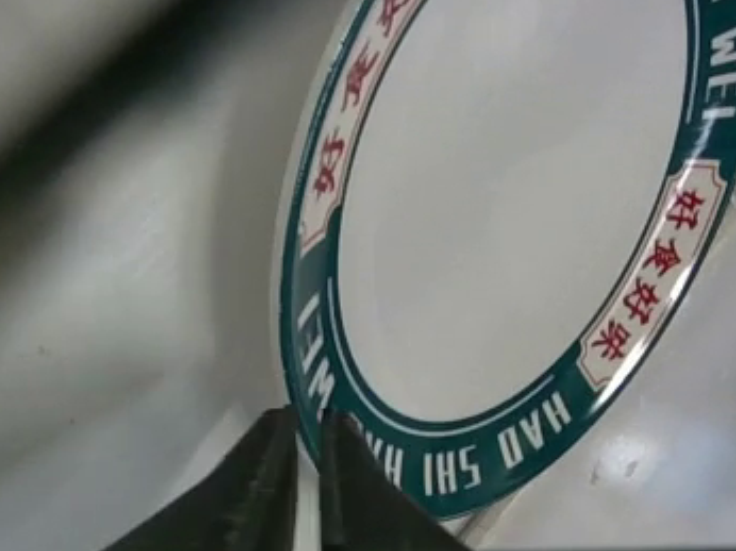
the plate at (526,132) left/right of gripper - right
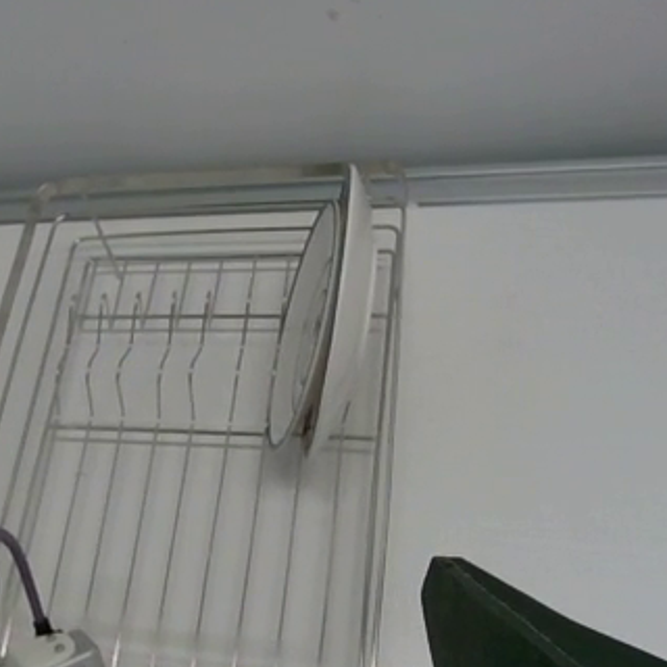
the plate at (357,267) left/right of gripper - right
